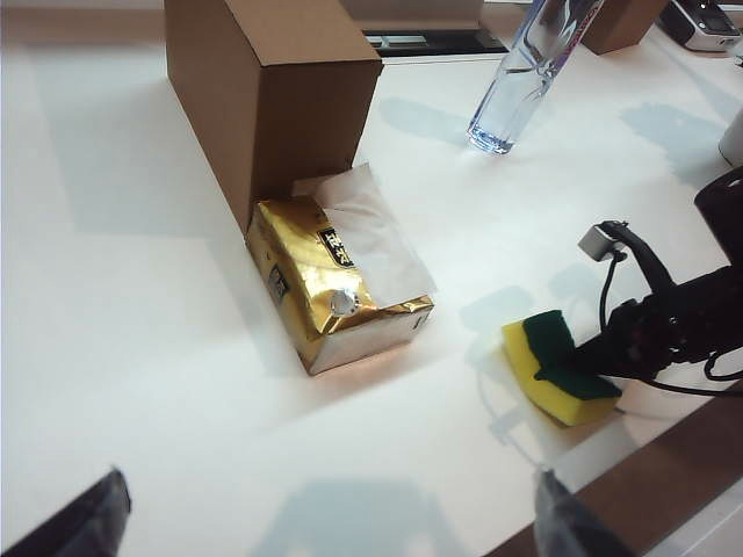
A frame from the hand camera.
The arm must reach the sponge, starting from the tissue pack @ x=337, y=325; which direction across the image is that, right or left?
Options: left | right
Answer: right
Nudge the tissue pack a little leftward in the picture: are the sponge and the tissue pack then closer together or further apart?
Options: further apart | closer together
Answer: further apart
